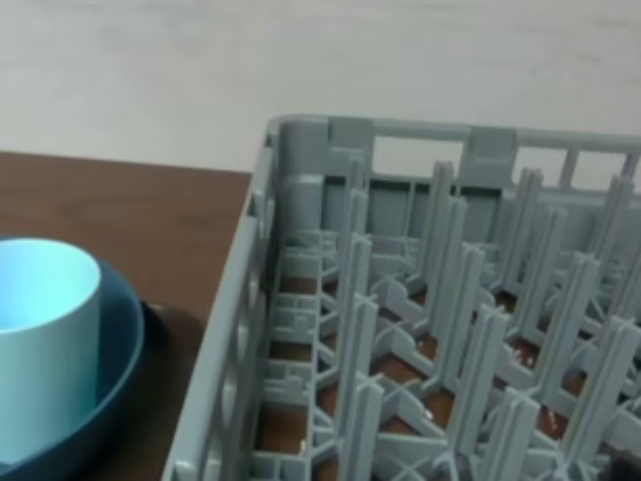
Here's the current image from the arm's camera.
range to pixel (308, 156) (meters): 0.45
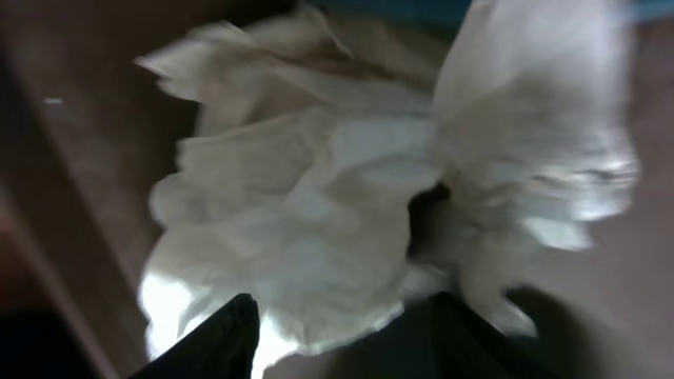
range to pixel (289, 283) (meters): 0.09
